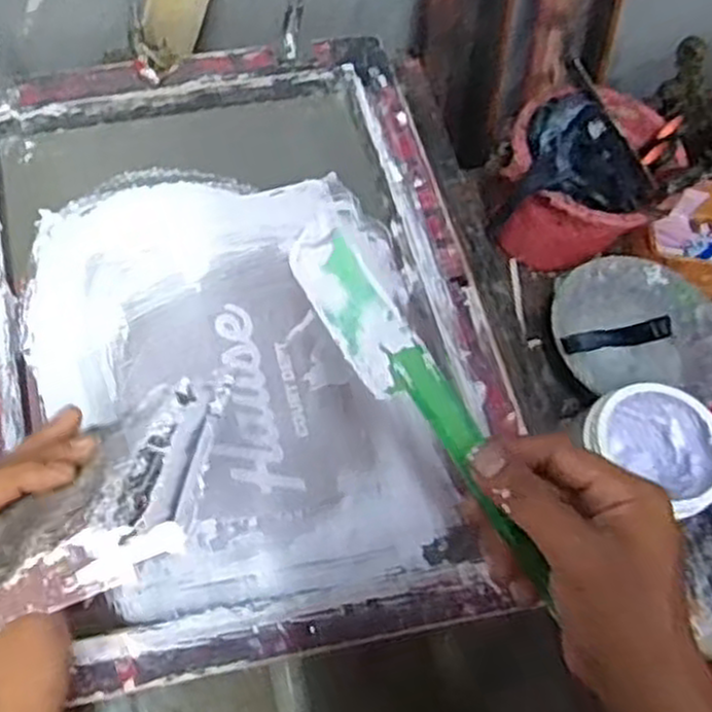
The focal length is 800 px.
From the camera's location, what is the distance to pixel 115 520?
27.6cm

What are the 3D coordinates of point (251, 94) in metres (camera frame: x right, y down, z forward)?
(-0.091, -0.218, 0.660)

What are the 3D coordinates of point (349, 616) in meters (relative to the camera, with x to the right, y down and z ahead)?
(-0.009, 0.161, 0.506)

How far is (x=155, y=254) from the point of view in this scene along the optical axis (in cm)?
60.3

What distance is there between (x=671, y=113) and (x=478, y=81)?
0.176 m

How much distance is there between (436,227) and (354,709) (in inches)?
14.50

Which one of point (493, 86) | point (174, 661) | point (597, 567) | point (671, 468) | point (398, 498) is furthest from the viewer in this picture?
point (493, 86)

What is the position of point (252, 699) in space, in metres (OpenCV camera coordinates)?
(-0.082, 0.260, 0.607)

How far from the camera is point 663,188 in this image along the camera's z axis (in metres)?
0.769

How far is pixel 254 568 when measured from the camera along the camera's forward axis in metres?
0.532

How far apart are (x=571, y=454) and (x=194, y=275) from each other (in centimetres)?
31.6

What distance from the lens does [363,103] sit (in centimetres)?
66.7

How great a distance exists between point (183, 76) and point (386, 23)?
0.300 meters

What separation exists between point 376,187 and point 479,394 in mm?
195

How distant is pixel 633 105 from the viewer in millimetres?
816

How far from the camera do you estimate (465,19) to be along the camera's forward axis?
779 mm

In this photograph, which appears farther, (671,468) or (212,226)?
(671,468)

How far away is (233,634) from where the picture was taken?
0.484 m

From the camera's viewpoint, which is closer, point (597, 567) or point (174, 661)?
point (597, 567)

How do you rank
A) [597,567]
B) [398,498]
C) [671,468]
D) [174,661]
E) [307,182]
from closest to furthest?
[597,567], [174,661], [398,498], [307,182], [671,468]

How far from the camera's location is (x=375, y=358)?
0.381 metres

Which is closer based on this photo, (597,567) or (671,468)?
(597,567)

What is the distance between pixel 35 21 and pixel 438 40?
0.378 m
